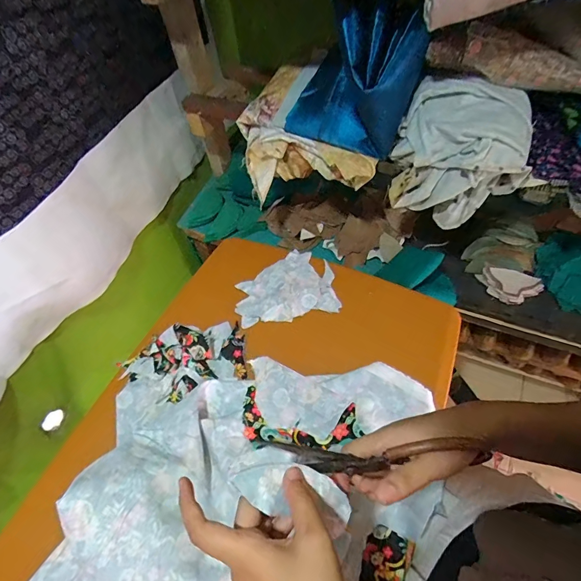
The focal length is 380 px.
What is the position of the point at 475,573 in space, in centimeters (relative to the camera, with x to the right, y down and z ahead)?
(14.6, 22.4, 29.8)

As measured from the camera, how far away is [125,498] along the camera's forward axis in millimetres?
423

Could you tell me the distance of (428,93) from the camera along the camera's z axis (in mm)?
567

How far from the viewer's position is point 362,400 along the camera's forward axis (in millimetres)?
541

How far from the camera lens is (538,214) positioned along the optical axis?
0.865 m

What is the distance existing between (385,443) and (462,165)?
0.414m

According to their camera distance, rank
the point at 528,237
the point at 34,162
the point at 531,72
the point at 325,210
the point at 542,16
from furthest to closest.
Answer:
the point at 325,210 > the point at 528,237 > the point at 34,162 > the point at 531,72 > the point at 542,16

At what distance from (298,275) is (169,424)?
32.7 cm

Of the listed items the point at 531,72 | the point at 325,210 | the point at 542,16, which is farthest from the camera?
the point at 325,210

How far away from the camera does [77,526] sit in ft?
1.342

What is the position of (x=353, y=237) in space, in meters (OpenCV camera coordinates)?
(0.142, -0.120, 0.854)

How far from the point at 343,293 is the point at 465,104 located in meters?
0.333

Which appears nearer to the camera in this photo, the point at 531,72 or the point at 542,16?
the point at 542,16

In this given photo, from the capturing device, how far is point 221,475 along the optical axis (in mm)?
492

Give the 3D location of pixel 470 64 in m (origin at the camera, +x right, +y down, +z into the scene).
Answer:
(0.255, -0.321, 0.534)

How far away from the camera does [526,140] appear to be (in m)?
0.529

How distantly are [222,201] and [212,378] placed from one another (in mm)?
504

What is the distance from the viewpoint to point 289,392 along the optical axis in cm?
54.6

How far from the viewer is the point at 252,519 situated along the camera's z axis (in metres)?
0.267

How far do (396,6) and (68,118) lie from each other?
545 millimetres

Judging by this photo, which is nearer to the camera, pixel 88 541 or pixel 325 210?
pixel 88 541

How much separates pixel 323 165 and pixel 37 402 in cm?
75.9

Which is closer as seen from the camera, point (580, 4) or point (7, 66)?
point (580, 4)
